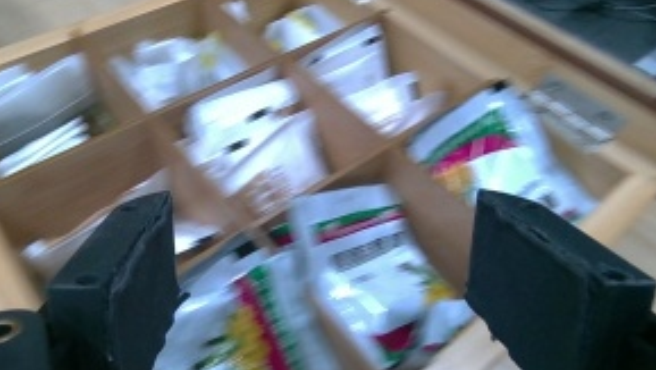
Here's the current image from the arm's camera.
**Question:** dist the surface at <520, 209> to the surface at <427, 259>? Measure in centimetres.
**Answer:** 11.9

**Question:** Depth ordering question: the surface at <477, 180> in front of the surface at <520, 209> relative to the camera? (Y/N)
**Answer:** N

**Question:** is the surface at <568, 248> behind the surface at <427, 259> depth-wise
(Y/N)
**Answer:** N

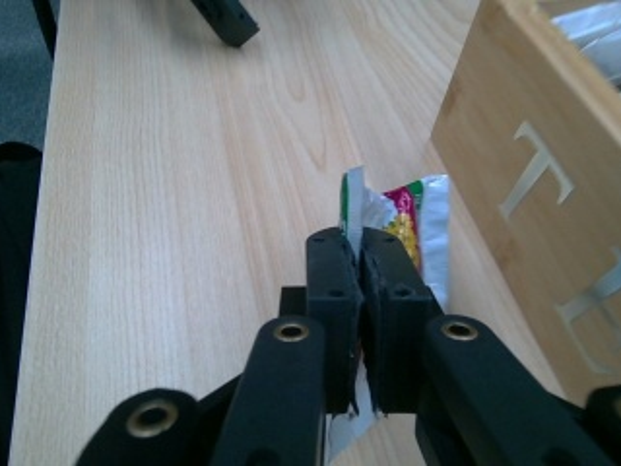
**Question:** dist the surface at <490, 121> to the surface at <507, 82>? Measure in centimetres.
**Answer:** 1.7

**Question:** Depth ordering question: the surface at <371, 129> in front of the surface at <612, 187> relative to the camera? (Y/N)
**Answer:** N

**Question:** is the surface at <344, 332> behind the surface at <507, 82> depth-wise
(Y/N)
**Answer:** N

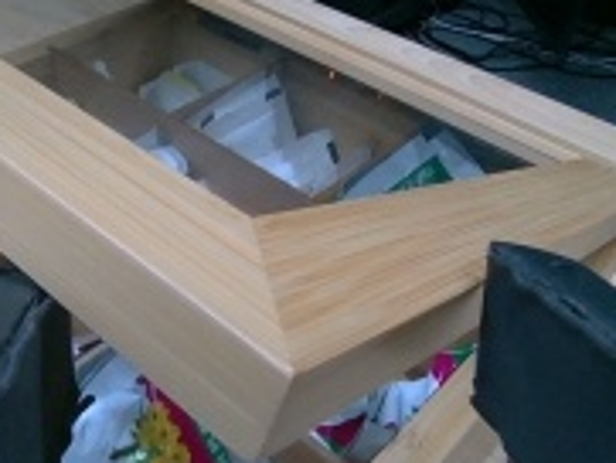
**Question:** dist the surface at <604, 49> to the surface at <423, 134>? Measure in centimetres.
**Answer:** 189.3

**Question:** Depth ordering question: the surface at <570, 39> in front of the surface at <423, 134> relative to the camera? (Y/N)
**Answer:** N

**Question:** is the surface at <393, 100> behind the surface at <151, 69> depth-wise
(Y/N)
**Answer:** N

